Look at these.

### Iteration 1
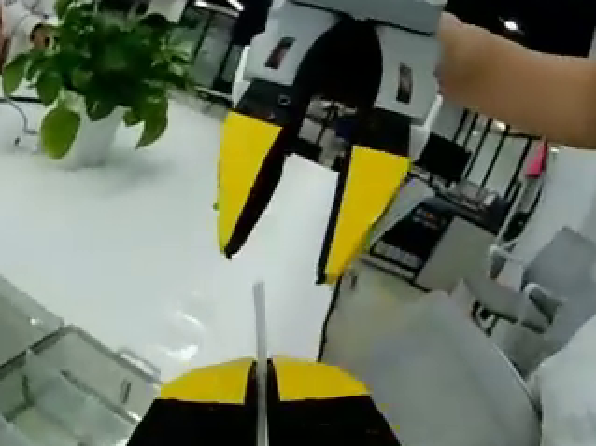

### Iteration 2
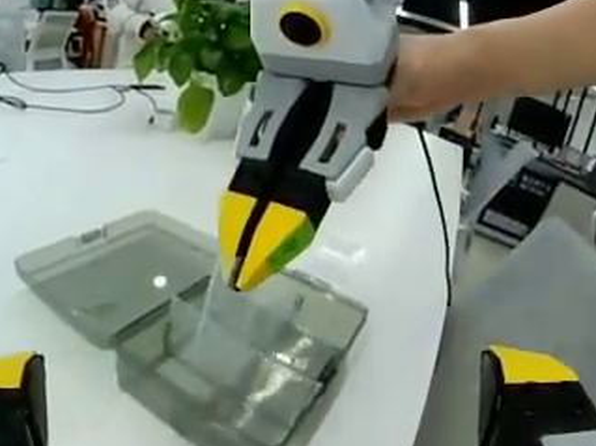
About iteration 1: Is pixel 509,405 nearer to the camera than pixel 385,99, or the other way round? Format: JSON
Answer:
{"result": "pixel 385,99"}
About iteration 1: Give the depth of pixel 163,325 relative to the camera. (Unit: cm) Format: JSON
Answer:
{"result_cm": 37.2}

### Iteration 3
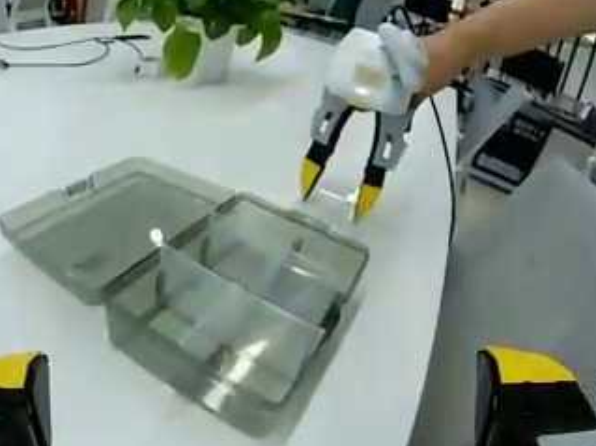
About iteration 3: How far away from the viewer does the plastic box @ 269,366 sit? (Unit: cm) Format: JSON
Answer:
{"result_cm": 24.2}

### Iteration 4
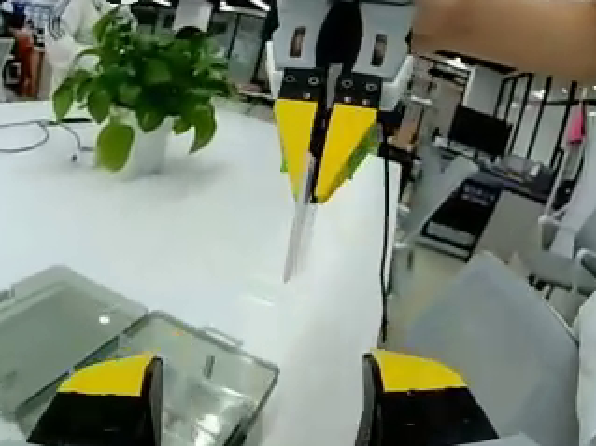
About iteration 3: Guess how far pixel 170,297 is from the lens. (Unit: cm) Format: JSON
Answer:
{"result_cm": 26.0}
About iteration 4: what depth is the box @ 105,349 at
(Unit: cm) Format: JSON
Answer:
{"result_cm": 24.9}
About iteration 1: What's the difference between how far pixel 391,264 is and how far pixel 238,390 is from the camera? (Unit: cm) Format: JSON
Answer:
{"result_cm": 295.0}
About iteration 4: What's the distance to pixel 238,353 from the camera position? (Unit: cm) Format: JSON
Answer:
{"result_cm": 29.3}
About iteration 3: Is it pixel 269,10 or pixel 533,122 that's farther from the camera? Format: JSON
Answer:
{"result": "pixel 533,122"}
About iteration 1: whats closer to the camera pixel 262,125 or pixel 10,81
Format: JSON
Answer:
{"result": "pixel 262,125"}
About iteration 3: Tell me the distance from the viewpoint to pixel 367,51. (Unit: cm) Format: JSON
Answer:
{"result_cm": 29.9}
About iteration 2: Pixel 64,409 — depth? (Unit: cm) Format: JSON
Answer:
{"result_cm": 19.1}
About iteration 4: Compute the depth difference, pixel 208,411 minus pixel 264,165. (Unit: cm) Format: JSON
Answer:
{"result_cm": -80.2}
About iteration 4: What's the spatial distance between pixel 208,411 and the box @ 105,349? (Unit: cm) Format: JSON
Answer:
{"result_cm": 8.8}
